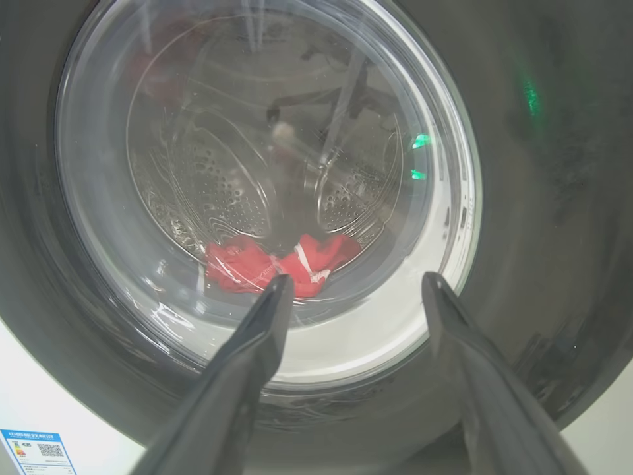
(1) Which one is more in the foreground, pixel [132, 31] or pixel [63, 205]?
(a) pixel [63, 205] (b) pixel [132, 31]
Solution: (b)
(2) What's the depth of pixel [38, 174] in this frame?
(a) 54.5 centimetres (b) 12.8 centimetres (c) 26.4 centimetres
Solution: (c)
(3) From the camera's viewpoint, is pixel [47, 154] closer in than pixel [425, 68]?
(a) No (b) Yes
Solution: (a)
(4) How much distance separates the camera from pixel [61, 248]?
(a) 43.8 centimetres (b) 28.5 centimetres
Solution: (b)
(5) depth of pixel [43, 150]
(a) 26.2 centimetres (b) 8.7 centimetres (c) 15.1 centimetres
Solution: (a)
